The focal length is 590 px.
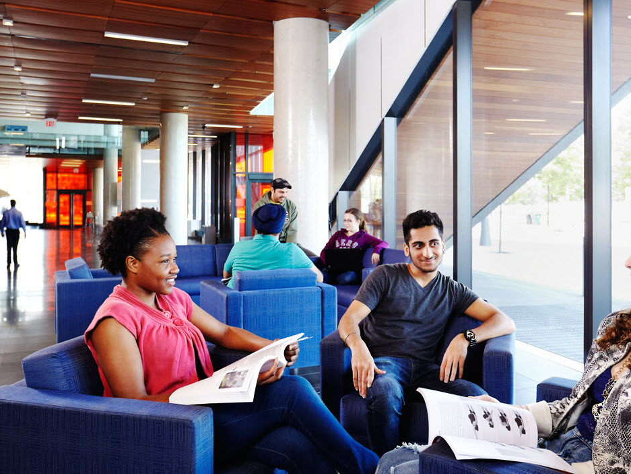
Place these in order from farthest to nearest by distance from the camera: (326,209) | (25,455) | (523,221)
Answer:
(326,209) → (523,221) → (25,455)

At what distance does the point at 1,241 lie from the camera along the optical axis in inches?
860

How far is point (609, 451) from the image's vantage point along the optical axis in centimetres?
147

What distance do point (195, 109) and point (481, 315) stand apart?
1152 centimetres

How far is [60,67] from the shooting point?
30.6ft

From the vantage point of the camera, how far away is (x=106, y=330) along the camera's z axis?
6.22 ft

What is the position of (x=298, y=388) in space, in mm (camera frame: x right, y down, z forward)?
(-57, 519, 2030)

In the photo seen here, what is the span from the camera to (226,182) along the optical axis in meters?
17.8

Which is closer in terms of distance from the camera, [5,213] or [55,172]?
[5,213]

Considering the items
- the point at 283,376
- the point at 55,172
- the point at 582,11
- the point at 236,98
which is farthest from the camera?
the point at 55,172

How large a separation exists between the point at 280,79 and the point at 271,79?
351cm

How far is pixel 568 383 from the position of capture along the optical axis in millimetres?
2018

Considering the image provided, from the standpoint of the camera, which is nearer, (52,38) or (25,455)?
(25,455)

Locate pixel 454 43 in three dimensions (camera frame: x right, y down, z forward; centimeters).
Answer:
(131, -181, 545)

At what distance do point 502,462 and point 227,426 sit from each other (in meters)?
0.87

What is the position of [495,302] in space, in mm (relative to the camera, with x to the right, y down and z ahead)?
(1816, 657, 5847)

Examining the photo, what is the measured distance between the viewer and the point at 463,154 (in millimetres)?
5257

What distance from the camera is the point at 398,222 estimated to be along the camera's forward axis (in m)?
7.94

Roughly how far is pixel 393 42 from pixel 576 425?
6.73 meters

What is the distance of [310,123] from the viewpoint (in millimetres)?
6637

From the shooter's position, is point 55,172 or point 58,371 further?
point 55,172

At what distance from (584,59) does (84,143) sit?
24295 millimetres

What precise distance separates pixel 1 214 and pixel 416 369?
41.7 meters
